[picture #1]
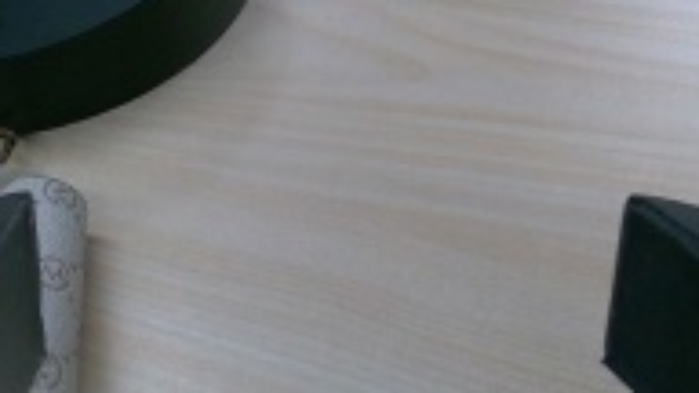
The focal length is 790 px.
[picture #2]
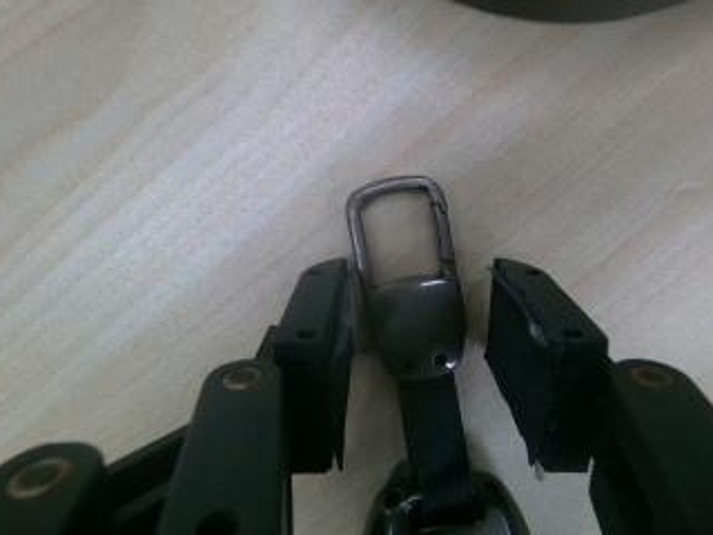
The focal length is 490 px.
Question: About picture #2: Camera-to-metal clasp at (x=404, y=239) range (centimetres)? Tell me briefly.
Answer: Looks like 11 cm.

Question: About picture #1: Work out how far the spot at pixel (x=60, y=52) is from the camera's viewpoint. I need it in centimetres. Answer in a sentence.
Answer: The spot at pixel (x=60, y=52) sits about 21 cm away.

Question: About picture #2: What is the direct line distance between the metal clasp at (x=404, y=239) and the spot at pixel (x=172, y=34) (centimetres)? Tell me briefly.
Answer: About 6 cm apart.

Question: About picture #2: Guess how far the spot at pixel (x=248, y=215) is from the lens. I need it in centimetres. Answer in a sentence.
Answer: It's 11 cm away.

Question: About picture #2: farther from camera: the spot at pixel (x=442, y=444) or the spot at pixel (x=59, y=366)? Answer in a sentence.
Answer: The spot at pixel (x=59, y=366) is farther.

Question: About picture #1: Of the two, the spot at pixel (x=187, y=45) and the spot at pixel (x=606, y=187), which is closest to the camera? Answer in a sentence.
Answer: The spot at pixel (x=606, y=187) is in front.

